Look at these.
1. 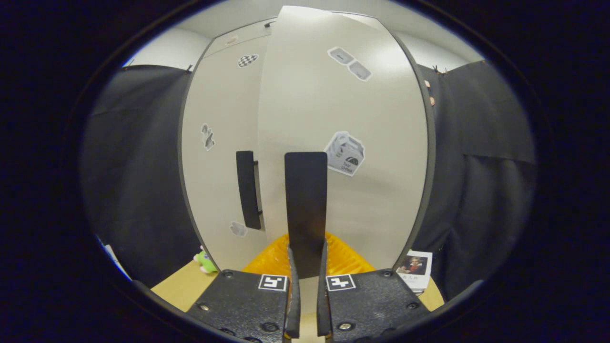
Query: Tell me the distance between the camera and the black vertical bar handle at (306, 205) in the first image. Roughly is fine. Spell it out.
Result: Eleven centimetres.
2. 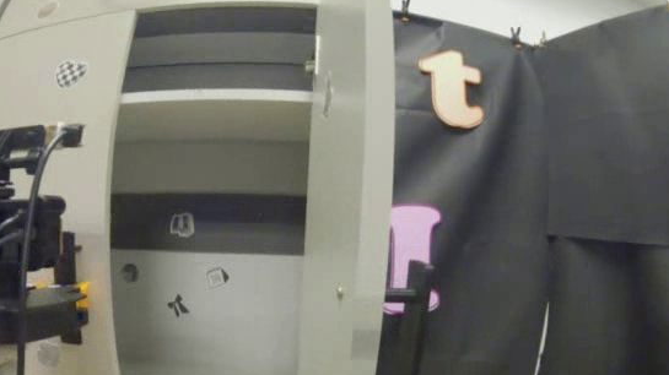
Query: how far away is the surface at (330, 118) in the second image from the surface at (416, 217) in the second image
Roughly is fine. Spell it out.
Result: Seventy-five centimetres.
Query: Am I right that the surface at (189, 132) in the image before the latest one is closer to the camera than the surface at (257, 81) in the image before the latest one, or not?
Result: No.
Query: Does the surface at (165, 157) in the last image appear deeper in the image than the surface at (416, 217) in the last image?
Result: No.
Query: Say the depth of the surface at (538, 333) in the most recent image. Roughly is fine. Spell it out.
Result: One hundred centimetres.
